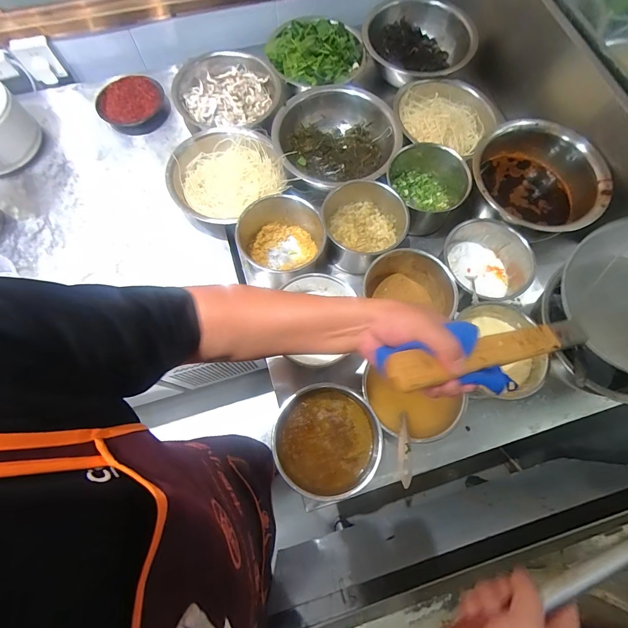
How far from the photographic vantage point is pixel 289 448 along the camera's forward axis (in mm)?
571

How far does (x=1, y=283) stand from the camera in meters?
0.257

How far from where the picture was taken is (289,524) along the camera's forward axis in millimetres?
1252

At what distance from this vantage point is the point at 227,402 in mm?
1431

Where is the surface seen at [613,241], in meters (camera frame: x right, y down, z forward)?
(0.527, -0.129, 0.595)

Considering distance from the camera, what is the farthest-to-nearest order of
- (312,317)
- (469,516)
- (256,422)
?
(256,422), (469,516), (312,317)

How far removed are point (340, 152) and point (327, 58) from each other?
0.267m

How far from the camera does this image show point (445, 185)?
821mm

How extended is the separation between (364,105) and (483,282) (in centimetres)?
49.1

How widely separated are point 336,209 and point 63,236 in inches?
24.68

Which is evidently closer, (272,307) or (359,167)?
(272,307)

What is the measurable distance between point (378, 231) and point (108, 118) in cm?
72.3

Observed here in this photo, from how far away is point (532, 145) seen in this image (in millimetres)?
769

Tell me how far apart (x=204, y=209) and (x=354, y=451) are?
1.955 ft

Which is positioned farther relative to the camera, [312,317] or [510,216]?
[510,216]

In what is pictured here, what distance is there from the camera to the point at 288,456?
1.860 ft

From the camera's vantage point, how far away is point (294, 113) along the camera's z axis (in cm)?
80.1

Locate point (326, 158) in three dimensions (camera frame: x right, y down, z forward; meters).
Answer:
(0.031, -0.374, 0.813)

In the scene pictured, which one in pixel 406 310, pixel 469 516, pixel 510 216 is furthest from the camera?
pixel 469 516

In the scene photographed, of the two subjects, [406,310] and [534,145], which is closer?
[406,310]

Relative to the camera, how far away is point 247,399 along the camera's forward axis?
56.43 inches

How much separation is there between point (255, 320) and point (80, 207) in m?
0.694

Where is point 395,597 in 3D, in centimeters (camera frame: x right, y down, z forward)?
(13.6, 47.1, 56.0)
